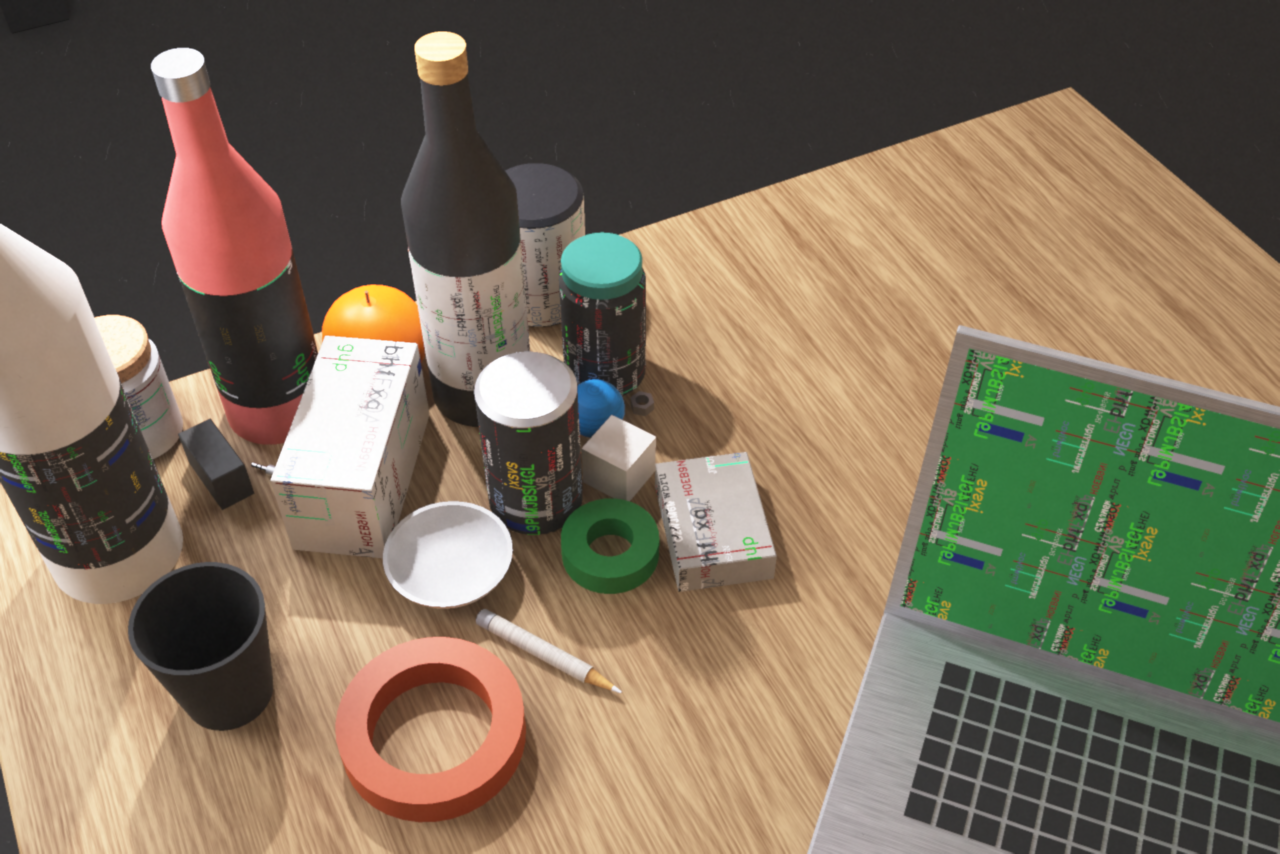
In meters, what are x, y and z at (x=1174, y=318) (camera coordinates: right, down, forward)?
(0.425, -0.086, 1.102)

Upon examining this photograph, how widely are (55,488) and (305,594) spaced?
0.176 metres

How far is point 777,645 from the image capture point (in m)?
0.903

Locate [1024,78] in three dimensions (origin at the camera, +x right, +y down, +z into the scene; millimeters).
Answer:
(724, -656, 2612)

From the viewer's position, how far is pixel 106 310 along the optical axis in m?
2.200

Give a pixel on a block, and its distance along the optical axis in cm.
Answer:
(216, 463), 96.0 cm

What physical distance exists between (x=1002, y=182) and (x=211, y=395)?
68.8 cm

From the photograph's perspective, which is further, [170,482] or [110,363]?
[170,482]

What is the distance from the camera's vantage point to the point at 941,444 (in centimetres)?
82.1

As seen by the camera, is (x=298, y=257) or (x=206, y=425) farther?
(x=298, y=257)

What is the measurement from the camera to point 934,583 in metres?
0.878

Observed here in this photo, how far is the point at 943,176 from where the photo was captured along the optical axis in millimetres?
1218

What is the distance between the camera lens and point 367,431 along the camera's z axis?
922 millimetres

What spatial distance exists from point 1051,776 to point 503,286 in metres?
0.466

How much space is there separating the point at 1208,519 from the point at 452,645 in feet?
1.500

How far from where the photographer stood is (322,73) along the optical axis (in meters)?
2.622

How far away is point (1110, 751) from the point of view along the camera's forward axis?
83.8 cm

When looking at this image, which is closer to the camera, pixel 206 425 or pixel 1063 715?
pixel 1063 715
